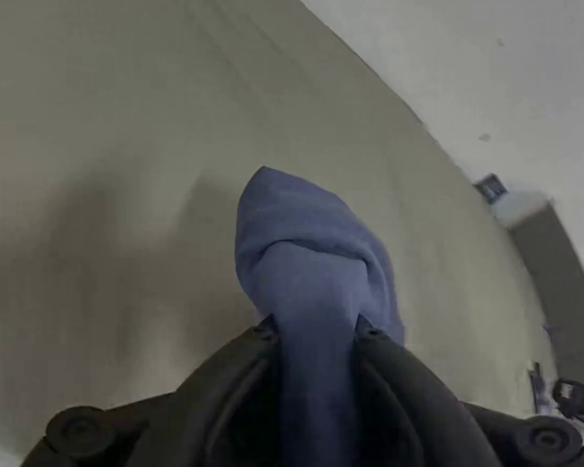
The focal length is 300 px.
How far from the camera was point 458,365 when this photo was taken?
1.334 ft

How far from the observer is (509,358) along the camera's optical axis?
60.2cm

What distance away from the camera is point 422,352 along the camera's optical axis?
0.354 meters

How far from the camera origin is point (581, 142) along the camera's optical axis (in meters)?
0.966

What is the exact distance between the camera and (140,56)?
0.804 feet

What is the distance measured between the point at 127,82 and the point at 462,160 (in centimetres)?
138.1

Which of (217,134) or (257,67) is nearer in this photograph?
(217,134)

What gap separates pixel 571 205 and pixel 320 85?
1793 millimetres

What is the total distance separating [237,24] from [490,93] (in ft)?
3.513

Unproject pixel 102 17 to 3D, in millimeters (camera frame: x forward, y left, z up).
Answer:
(223, 212, 219)

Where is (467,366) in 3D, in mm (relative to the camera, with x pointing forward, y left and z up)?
(427, -291, -240)

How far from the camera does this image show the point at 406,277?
0.404 metres

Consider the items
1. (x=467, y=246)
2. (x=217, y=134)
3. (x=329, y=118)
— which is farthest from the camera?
(x=467, y=246)

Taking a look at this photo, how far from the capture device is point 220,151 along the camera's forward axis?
0.270 metres

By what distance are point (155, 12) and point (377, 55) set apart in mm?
902

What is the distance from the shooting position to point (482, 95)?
0.960 metres

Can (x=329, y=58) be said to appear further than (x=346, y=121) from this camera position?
Yes

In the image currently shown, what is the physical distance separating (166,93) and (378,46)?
3.127ft

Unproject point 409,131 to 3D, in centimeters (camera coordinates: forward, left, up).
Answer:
(84.4, -36.3, 31.3)

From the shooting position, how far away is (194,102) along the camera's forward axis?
0.273 m

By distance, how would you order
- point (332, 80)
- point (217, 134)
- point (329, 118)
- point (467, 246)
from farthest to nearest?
point (467, 246)
point (332, 80)
point (329, 118)
point (217, 134)

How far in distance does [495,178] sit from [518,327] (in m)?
0.807

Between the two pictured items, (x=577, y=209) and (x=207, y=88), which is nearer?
(x=207, y=88)
